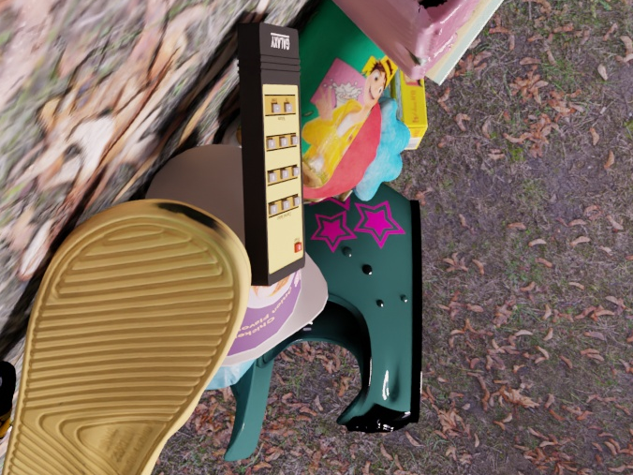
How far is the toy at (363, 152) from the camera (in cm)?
66.2
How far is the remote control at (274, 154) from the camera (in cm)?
45.6
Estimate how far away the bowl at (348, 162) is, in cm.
75.3
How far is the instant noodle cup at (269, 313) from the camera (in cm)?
54.3
